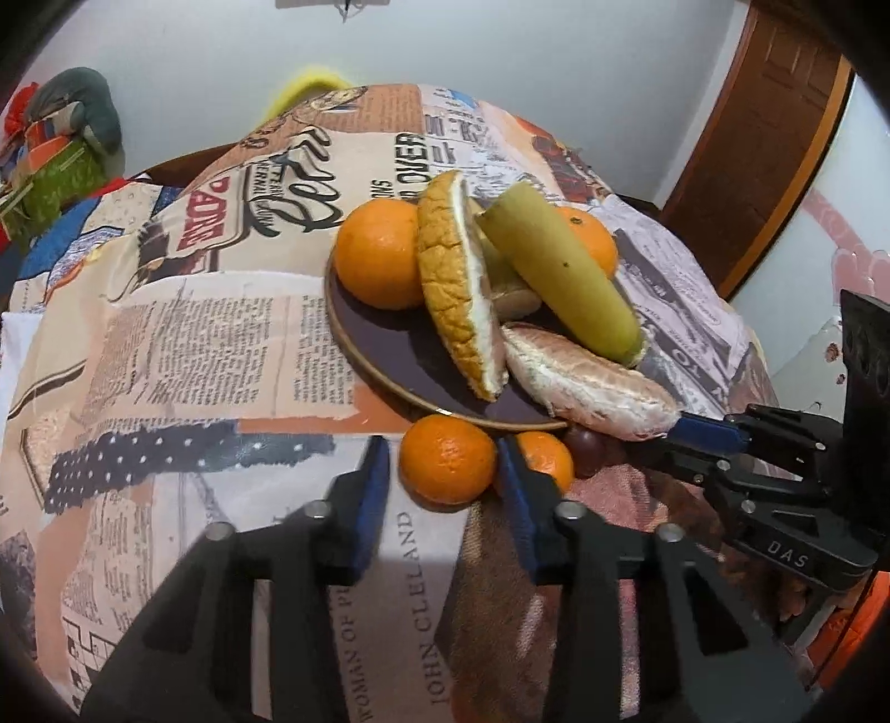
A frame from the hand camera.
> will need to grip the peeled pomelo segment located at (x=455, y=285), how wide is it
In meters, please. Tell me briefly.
The peeled pomelo segment located at (x=455, y=285) measures 0.03 m across.
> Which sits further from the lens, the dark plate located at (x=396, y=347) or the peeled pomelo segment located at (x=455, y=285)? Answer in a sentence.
Between the dark plate located at (x=396, y=347) and the peeled pomelo segment located at (x=455, y=285), the one that lies farther from the camera is the dark plate.
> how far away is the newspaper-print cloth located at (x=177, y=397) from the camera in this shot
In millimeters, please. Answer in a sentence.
From the lens, the newspaper-print cloth located at (x=177, y=397) is about 122 mm away.
